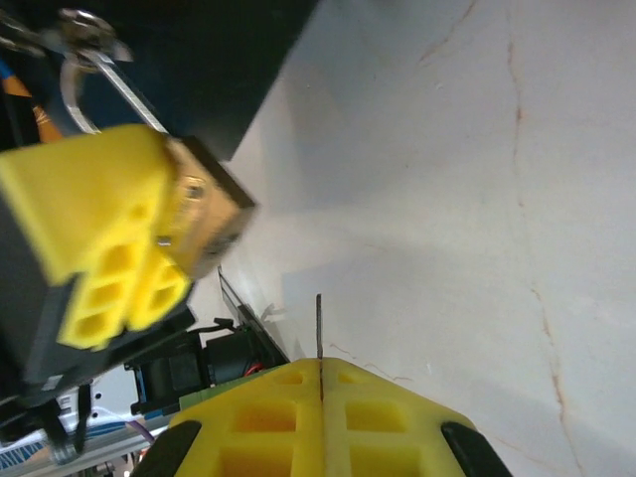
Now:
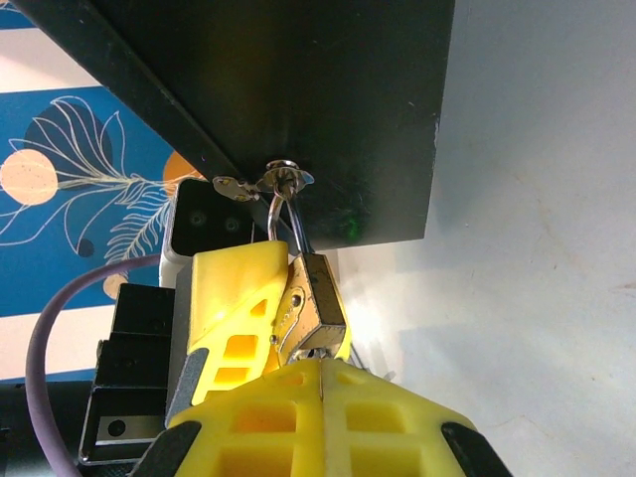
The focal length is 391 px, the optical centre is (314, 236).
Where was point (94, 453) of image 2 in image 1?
out of view
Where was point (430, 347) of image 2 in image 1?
[292, 235]
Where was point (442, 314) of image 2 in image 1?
[298, 194]
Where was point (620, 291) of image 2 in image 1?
[418, 66]
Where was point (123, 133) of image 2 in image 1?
out of view
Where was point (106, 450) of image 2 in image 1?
out of view
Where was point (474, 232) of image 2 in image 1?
[314, 88]
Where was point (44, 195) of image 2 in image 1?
out of view
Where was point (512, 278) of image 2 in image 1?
[345, 114]
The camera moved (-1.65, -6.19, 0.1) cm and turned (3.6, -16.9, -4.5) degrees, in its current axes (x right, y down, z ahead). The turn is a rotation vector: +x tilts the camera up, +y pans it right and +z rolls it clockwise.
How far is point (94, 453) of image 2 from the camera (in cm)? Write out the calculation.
In image 1: out of view, so can't triangulate
Depth ≈ 13.8 cm
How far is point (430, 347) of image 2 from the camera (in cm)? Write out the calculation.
In image 1: (292, 235)
Lens distortion: small
Corrected for the turn = (292, 235) rotated by (-3.6, 16.9, 4.5) degrees = (408, 263)
Shift in y = 263 − 347 = -84 px
Pixels from centre = 263 − 236 = 27 px
Depth = (focal length × move down − pixels from centre × move ahead) ÷ shift = (391 × (-6.19) − 27 × 0.1) ÷ (-84) = (-2420.29 − 2.7) ÷ (-84) = -2422.99 ÷ (-84) = 28.8 cm
